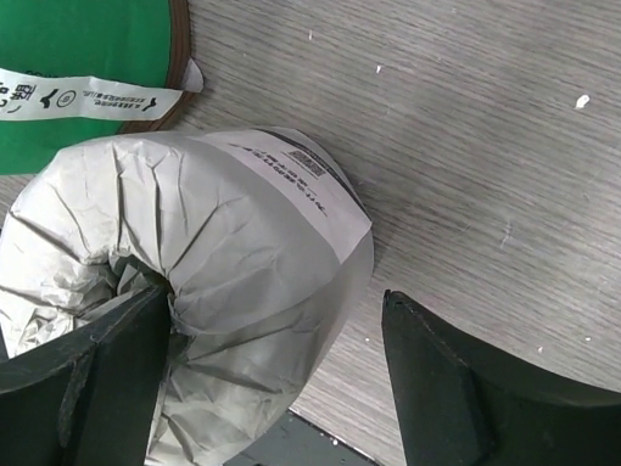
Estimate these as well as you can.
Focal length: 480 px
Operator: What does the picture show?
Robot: A roll-like object in crinkled grey wrapping with a printed label sits on a grey wood-grain surface, beside a green item with a white printed strip and with dark gripper fingers at the bottom.
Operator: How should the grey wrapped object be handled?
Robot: Grip it gently around its wall so the thin, crinkled wrapping doesn't tear.
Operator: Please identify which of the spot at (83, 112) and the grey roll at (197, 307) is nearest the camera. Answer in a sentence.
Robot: The grey roll at (197, 307) is nearer.
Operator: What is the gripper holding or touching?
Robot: The left finger appears to be at the hole of the grey wrapped object, but a firm grip isn't clear.
